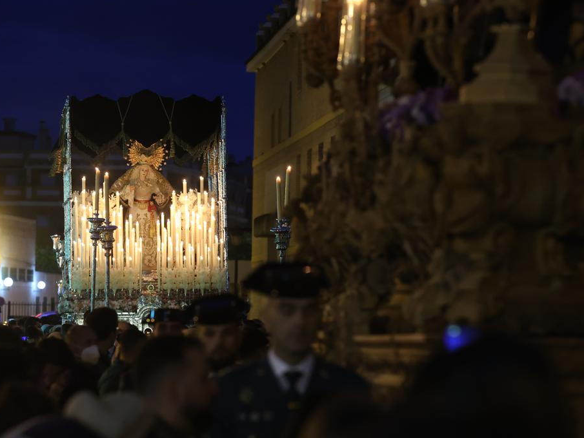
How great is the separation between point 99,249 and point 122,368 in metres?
20.1

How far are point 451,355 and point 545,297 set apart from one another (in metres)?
4.84

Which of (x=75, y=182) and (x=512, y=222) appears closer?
(x=512, y=222)

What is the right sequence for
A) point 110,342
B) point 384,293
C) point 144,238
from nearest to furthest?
1. point 384,293
2. point 110,342
3. point 144,238

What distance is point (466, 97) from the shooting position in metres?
8.33

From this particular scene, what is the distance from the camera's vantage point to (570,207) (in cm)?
809

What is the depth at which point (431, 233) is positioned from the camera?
8.13 m

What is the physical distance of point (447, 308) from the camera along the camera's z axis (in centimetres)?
788

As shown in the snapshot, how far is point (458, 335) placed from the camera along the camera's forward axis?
429 cm

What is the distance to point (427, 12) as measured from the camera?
8932 mm

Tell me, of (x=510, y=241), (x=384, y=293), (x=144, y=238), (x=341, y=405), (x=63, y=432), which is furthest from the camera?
(x=144, y=238)

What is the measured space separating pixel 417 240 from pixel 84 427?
10.6 feet

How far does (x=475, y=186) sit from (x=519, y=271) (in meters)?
0.52

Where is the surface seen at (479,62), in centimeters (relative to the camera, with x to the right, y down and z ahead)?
(111, -93, 976)

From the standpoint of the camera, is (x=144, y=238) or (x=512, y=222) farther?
(x=144, y=238)

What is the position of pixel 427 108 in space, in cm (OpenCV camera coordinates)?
(73, -60, 893)

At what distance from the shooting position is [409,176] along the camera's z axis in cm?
837

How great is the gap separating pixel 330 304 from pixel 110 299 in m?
20.4

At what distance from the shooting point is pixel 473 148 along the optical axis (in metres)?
8.01

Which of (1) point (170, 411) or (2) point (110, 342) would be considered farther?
(2) point (110, 342)

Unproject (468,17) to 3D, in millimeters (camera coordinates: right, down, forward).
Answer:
(1001, -1143, 9344)

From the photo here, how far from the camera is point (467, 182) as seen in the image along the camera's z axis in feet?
26.1

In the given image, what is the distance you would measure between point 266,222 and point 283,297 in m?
38.9
